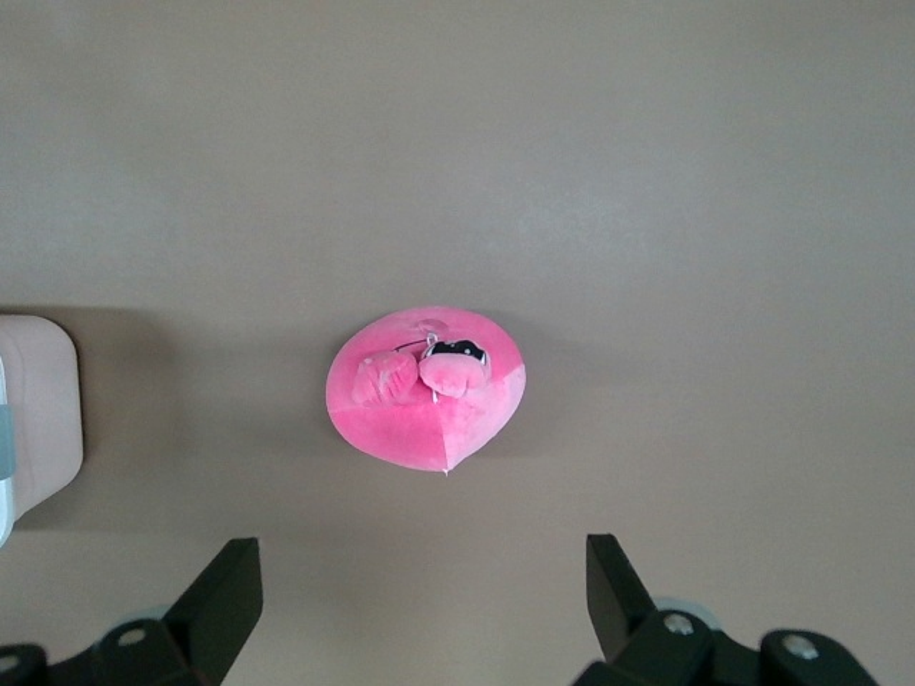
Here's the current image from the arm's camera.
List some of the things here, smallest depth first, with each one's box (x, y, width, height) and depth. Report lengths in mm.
- pink plush toy: [326, 307, 200, 166], 448 mm
- white plastic container: [0, 316, 83, 230], 530 mm

